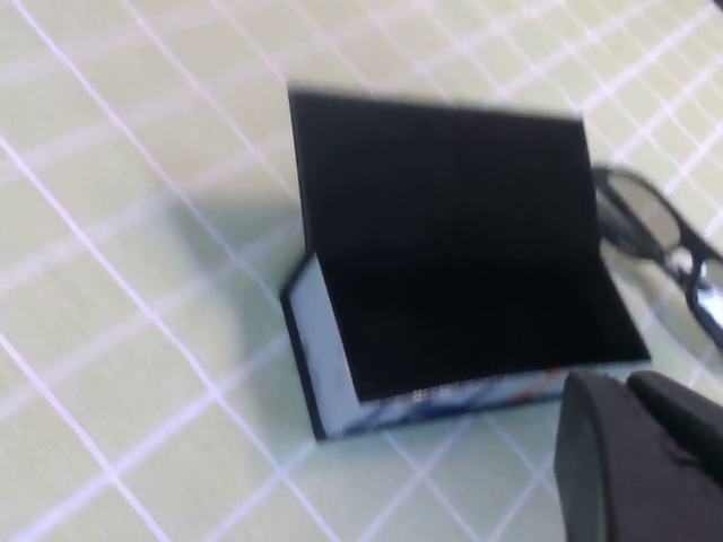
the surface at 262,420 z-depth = 27 cm
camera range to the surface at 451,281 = 30 cm
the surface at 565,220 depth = 34 cm
